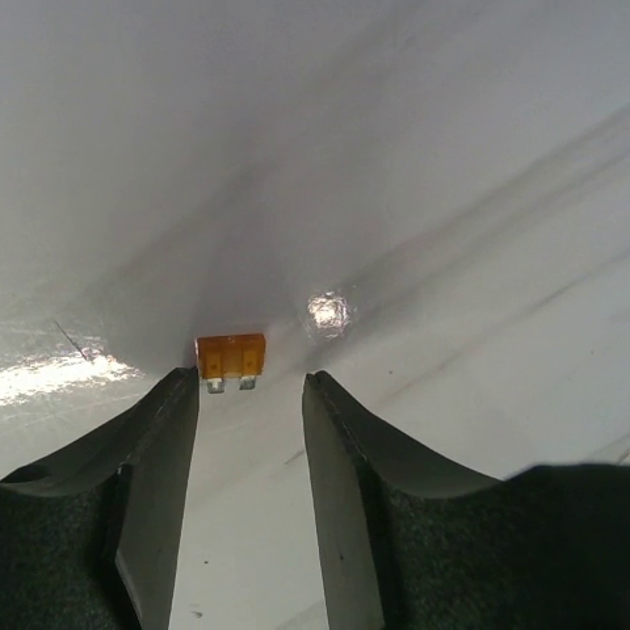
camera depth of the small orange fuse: 14.7 centimeters
